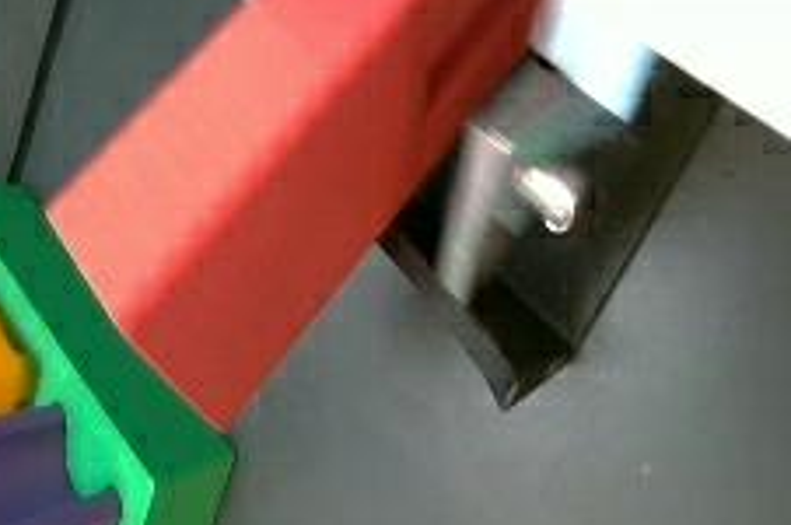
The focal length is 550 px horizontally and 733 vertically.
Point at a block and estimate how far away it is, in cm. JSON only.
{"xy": [239, 197], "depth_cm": 10.1}
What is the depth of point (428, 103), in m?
0.14
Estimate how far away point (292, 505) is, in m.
0.25
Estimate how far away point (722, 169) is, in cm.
16.3
